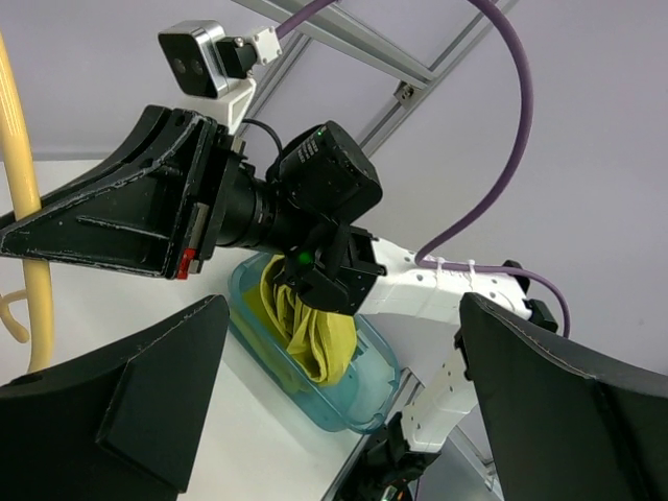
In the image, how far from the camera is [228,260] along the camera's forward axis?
817mm

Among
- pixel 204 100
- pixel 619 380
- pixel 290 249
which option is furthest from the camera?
pixel 290 249

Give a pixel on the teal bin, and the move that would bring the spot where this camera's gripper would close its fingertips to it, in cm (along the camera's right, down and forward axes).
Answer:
[365,387], offset (5.4, 26.2, 69.0)

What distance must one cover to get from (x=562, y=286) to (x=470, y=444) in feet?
1.37

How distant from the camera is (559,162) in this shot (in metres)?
0.76

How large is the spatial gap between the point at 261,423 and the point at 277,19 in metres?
0.56

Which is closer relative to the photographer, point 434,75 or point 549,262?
point 434,75

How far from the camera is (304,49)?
35.69 inches

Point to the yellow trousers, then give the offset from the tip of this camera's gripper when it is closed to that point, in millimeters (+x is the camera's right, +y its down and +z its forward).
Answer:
[314, 334], offset (-40, 114, 501)

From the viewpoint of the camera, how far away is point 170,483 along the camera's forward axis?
4.04 inches

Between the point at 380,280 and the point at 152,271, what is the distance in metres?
0.19

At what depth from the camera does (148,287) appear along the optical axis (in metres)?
0.65

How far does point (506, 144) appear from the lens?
31.01 inches

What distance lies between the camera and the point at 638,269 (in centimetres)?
74.7

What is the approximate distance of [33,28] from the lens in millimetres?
530

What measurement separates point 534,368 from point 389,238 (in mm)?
849

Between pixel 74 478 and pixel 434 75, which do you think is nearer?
pixel 74 478

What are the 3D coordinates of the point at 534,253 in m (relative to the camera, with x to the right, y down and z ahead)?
(0.392, 0.004, 0.814)

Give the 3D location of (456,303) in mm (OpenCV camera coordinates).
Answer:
(116, 51, 402)
